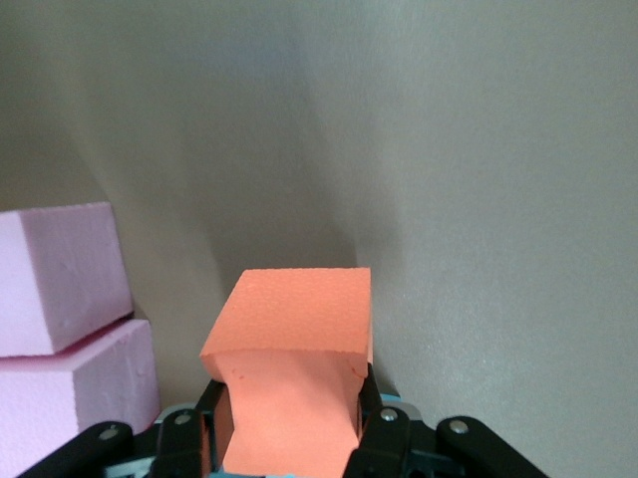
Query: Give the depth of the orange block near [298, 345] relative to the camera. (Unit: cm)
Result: 12.3
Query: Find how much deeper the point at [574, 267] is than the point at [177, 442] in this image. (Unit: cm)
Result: 9.0
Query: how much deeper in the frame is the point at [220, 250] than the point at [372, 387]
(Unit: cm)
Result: 7.4
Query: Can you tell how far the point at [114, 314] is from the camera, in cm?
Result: 20.4
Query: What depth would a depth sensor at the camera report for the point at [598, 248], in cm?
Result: 18.7
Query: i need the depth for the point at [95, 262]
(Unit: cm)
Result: 19.5
